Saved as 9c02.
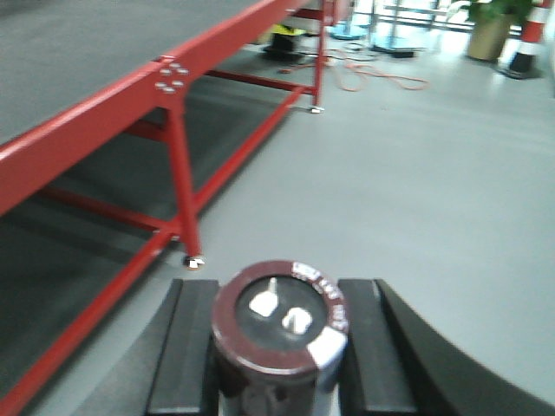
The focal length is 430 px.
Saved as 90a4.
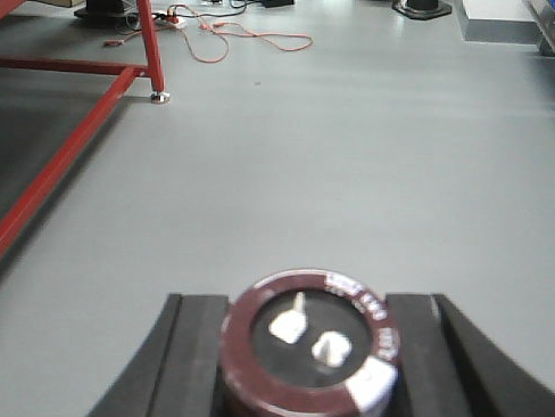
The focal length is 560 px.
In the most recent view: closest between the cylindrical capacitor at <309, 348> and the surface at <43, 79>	The cylindrical capacitor at <309, 348>.
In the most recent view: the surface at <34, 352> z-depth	142cm.
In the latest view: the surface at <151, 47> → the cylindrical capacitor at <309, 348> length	220cm.
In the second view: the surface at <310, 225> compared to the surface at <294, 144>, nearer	The surface at <310, 225>.
